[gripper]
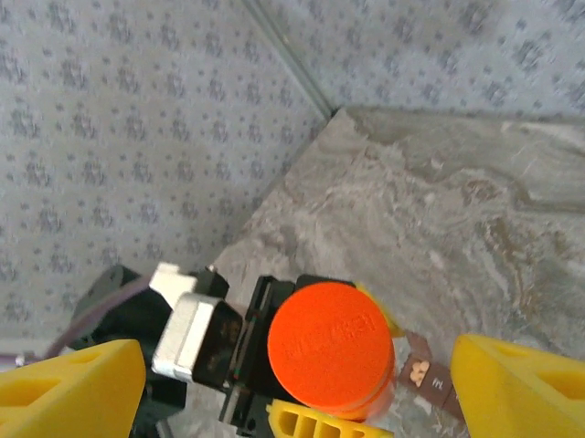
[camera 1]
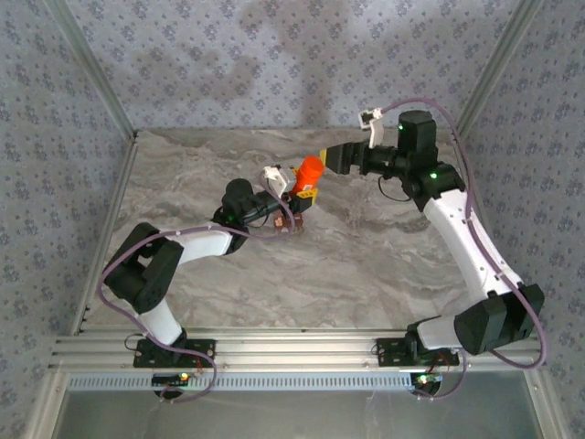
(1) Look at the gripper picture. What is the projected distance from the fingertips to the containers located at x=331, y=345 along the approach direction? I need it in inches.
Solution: approx. 1.4 inches
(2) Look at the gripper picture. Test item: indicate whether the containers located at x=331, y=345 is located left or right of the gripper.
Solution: right
